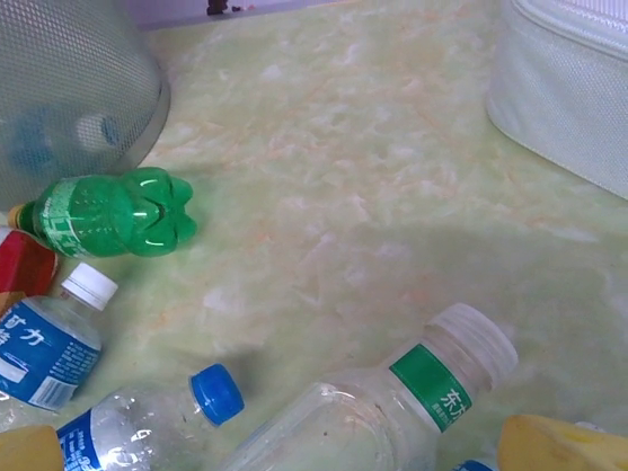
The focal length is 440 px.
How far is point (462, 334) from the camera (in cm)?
19.5
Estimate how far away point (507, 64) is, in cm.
24.8
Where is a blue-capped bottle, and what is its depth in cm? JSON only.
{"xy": [143, 436], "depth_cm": 21.6}
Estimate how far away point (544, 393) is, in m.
0.214
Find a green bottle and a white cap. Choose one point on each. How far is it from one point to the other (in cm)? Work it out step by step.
Green bottle: at (98, 214), depth ~ 29.5 cm
White cap: at (88, 284), depth ~ 28.6 cm
Gap across the image ~ 4.7 cm
Depth gap = 29.5 - 28.6 = 0.9 cm
Straight-line distance = sqrt(gap across the image**2 + depth gap**2) = sqrt(4.7**2 + 0.9**2) = 4.8 cm
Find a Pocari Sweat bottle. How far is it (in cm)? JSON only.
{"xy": [40, 352], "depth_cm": 25.7}
